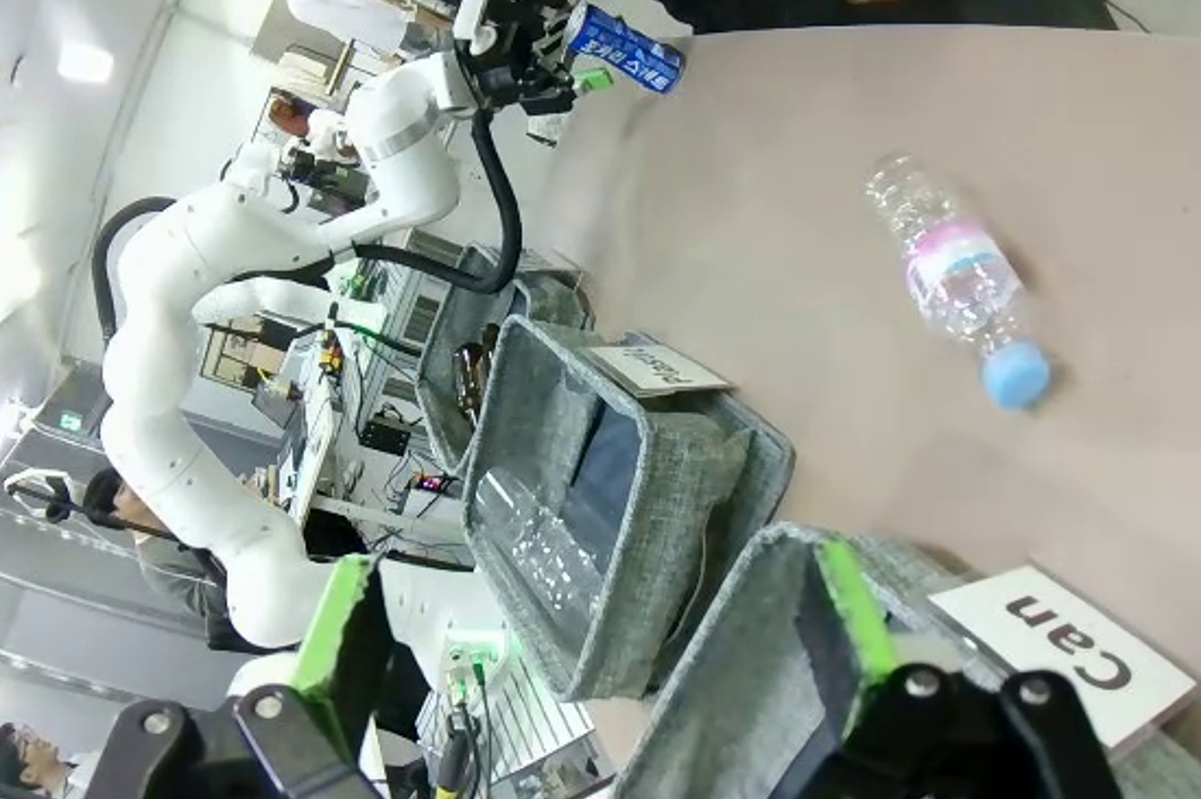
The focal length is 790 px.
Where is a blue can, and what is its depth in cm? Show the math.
Pixel: (653, 64)
Opposite edges: (568, 23), (679, 74)
Size in the image = √((679 - 568)² + (74 - 23)²) = 122 px
True size ≈ 13.1 cm
Distance = focal length · true size / size in the image = 790 · 13.1 / 122 = 84.8 cm
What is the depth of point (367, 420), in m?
2.592
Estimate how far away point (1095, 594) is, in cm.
28.8
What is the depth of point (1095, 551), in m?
0.296
